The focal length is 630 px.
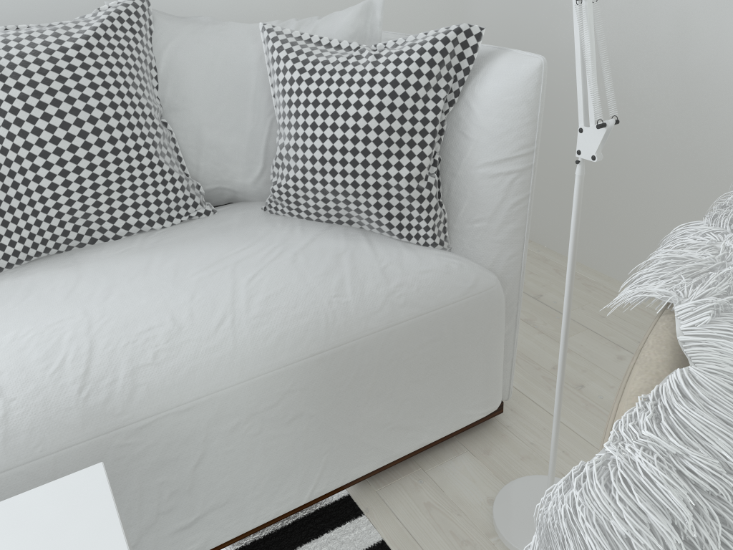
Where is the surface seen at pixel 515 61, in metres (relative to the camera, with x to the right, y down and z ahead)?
(0.27, -0.38, 1.13)

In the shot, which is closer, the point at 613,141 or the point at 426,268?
the point at 426,268

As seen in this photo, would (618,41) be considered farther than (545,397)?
Yes

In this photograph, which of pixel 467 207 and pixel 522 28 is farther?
pixel 522 28

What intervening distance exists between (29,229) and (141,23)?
490 mm

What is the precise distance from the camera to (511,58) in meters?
1.14

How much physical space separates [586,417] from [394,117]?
0.78 m

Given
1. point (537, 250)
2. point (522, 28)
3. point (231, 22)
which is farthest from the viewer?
point (537, 250)

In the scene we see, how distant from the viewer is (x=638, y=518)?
0.37m

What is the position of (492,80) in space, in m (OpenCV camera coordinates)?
(0.23, -0.35, 1.15)

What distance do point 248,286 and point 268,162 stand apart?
42cm

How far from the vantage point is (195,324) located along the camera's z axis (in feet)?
3.33

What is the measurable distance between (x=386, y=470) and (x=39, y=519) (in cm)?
82

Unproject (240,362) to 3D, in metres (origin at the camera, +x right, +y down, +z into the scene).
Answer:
(-0.20, 0.14, 1.00)

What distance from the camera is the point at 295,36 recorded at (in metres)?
1.27

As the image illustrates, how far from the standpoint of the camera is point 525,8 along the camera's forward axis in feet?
6.39

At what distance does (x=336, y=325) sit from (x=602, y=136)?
1.68 feet

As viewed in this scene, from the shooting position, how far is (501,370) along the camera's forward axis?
1310mm

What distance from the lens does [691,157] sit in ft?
5.29

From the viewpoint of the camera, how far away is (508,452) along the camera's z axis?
1322mm

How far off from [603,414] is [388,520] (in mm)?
552

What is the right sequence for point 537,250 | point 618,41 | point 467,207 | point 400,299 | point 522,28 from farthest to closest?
point 537,250 → point 522,28 → point 618,41 → point 467,207 → point 400,299

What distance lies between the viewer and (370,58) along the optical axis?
1.18 m
